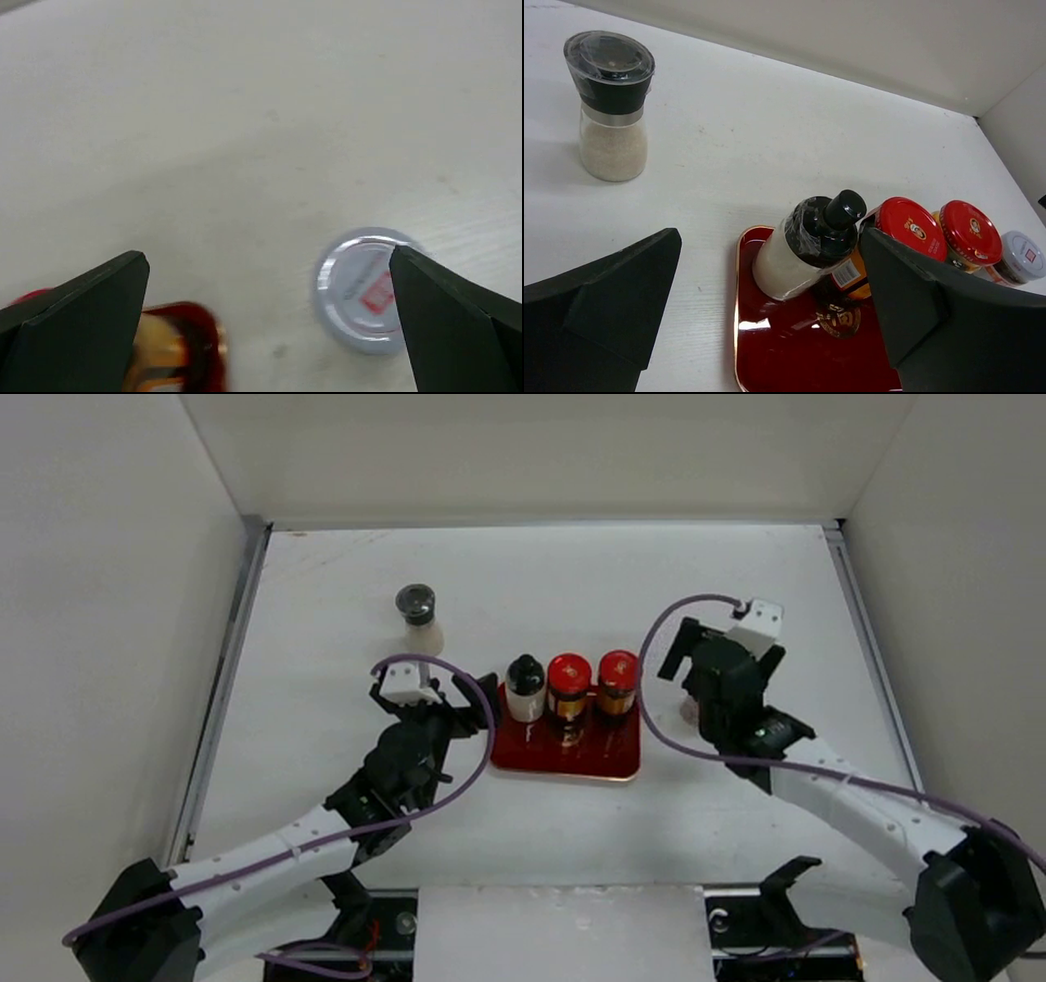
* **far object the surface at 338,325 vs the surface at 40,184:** surface at 40,184
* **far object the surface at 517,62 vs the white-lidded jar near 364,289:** surface at 517,62
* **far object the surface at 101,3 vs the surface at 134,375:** surface at 101,3
